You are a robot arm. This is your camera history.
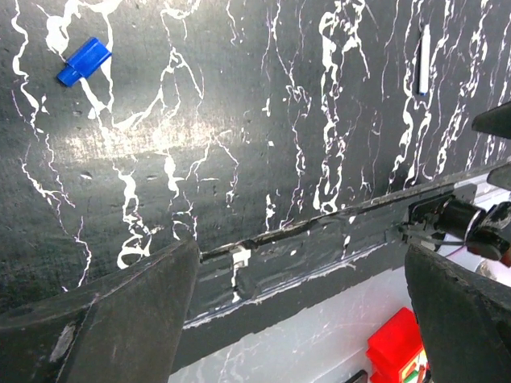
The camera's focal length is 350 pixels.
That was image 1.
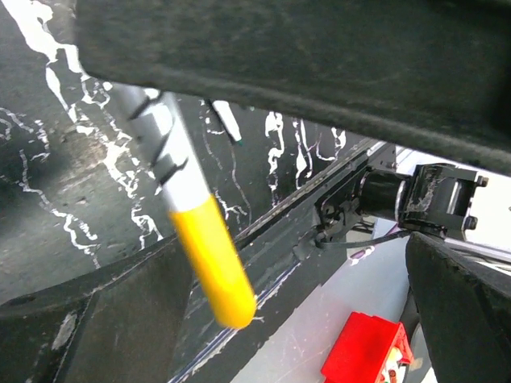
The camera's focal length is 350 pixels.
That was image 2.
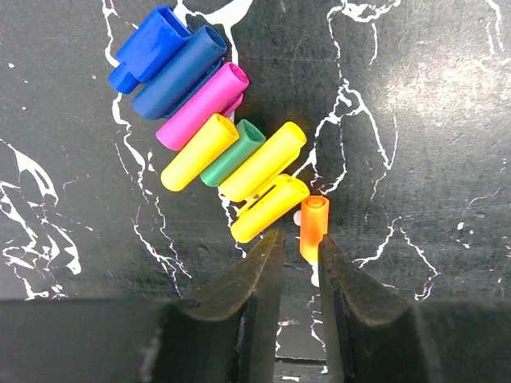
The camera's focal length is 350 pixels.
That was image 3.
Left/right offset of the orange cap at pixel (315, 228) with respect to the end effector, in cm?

Right: 0.7 cm

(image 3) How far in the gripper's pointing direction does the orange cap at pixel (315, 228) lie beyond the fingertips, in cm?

0.8 cm

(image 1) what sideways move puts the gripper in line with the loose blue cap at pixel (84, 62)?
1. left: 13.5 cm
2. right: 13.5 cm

1

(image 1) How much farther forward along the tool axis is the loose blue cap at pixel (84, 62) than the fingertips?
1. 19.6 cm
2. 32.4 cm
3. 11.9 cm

3

